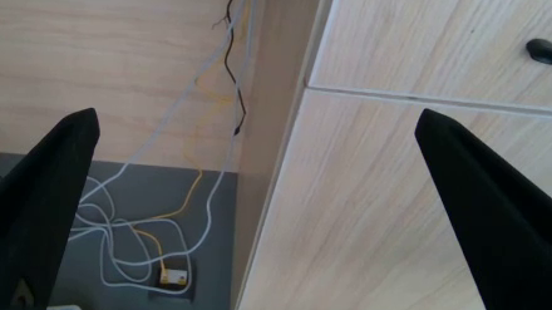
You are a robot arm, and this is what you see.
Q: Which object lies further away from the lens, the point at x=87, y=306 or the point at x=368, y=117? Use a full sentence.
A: Between the point at x=368, y=117 and the point at x=87, y=306, the one that lies farther from the camera is the point at x=87, y=306.
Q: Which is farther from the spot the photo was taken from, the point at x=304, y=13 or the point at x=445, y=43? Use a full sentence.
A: Comparing how far the point at x=304, y=13 and the point at x=445, y=43 are from the camera, the farther is the point at x=304, y=13.
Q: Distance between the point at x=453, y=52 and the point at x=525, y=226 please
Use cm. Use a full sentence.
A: The Euclidean distance from the point at x=453, y=52 to the point at x=525, y=226 measures 28.9 cm.
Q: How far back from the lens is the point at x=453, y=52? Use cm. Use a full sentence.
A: The range from the camera to the point at x=453, y=52 is 34.9 cm.
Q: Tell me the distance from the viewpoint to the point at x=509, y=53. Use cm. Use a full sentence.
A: From the viewpoint of this photo, the point at x=509, y=53 is 35.3 cm away.
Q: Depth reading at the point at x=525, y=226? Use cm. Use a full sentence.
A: The point at x=525, y=226 appears at a camera distance of 9.2 cm.
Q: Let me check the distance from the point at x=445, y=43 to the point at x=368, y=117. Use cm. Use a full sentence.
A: Measured in 3D, the distance from the point at x=445, y=43 to the point at x=368, y=117 is 8.8 cm.
